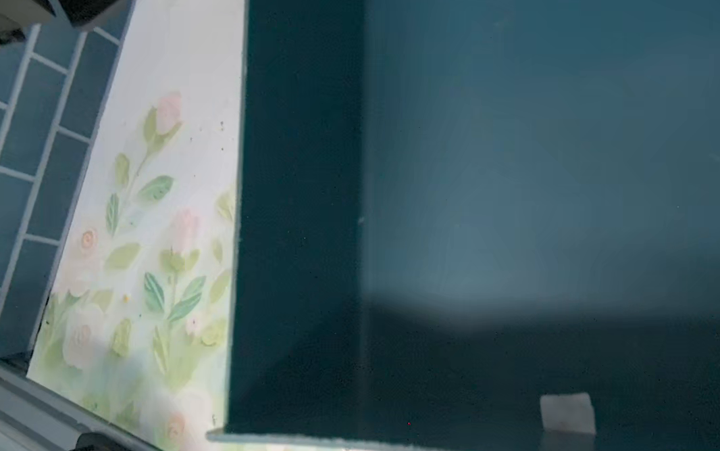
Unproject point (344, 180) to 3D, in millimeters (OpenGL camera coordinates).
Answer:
(-3, 14, -169)

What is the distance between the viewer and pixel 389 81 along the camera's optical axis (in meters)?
0.177

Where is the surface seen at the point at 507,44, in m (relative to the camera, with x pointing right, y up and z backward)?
(0.051, 0.057, -0.153)

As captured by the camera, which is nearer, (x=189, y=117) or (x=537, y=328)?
(x=537, y=328)

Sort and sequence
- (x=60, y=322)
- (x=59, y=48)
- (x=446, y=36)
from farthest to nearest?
(x=59, y=48) > (x=60, y=322) > (x=446, y=36)

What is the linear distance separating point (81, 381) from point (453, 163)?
1.716 feet

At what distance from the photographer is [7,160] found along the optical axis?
653 mm

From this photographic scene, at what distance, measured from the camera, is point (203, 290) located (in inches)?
18.53

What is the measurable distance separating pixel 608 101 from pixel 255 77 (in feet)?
0.345

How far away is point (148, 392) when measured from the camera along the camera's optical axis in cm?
48.1

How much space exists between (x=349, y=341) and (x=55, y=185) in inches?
25.02

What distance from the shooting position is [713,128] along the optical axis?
0.372 feet

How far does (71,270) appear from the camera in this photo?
23.54 inches

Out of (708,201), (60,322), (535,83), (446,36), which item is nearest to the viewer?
(708,201)

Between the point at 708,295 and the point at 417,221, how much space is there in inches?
3.73

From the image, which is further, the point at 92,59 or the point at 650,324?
the point at 92,59

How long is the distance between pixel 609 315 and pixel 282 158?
0.108 m

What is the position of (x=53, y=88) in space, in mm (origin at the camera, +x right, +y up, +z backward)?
(-348, 146, -676)

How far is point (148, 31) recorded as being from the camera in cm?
61.9

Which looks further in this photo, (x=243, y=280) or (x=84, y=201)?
(x=84, y=201)

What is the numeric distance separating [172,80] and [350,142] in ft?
1.499

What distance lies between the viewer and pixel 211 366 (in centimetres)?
44.2

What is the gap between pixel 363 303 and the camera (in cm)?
16.7
